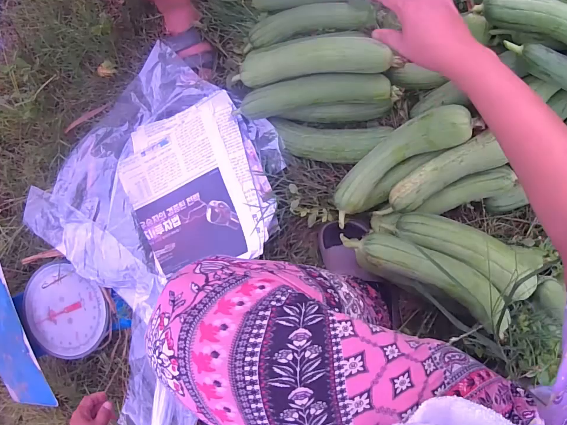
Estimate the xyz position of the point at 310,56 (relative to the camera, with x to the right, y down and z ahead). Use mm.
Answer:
(31, -230, 498)

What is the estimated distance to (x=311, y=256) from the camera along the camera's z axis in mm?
653

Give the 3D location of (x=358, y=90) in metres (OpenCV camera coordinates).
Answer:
(0.107, -0.185, 0.516)

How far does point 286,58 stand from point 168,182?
1.011 ft

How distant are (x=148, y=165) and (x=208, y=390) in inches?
20.80

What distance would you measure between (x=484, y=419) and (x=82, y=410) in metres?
0.54

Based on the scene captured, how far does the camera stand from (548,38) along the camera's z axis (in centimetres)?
36.4

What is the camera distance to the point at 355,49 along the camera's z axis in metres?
0.47

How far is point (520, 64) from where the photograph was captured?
0.39 metres

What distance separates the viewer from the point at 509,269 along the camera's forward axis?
0.45 meters

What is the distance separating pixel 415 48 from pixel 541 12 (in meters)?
0.21

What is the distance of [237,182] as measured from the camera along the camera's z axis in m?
0.62

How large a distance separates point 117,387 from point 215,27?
0.83 m

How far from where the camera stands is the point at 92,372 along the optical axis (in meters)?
0.78

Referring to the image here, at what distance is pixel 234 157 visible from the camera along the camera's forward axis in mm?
616

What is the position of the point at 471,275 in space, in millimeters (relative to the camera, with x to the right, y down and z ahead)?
(256, 88, 445)

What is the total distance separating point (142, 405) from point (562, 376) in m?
0.76

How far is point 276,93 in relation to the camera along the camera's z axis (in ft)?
1.82
